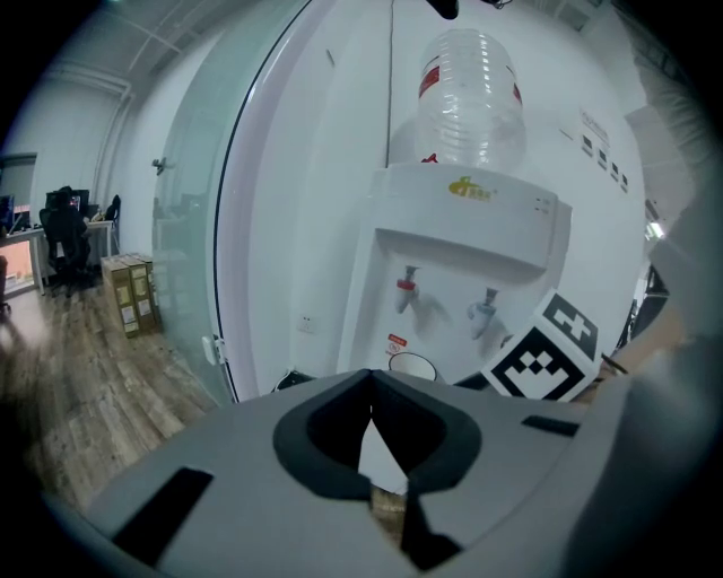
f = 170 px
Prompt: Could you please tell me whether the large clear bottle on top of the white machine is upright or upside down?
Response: The large clear bottle is upside down.

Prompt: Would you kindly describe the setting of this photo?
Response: It looks like an office with white walls and a wood-look floor.

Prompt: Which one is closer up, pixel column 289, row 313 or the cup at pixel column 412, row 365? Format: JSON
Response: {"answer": "cup at pixel column 412, row 365"}

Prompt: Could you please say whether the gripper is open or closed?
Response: The gripper looks closed, with its fingertips meeting.

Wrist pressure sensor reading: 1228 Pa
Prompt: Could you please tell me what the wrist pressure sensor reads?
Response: The wrist pressure sensor reads 1228 Pa.

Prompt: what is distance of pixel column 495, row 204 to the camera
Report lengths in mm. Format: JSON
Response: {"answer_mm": 171}

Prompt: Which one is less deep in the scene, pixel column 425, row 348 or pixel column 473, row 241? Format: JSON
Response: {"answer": "pixel column 473, row 241"}

